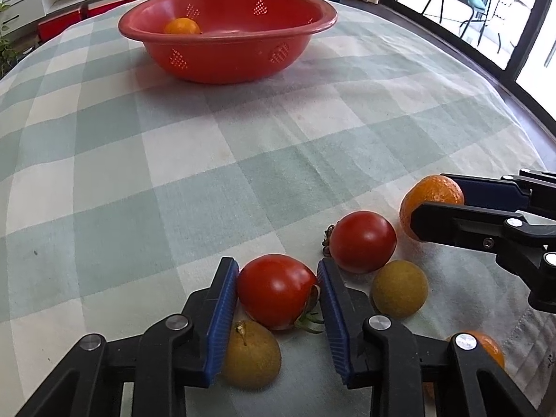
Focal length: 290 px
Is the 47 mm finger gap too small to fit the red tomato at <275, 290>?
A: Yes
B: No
B
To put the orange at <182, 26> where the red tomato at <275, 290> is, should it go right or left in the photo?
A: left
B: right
B
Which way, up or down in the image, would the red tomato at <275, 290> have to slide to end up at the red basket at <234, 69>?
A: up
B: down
A
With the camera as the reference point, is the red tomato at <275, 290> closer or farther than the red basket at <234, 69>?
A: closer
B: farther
A
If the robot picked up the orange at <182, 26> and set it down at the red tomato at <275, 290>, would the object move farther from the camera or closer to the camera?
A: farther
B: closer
B
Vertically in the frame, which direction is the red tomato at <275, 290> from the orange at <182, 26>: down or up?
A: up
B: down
B
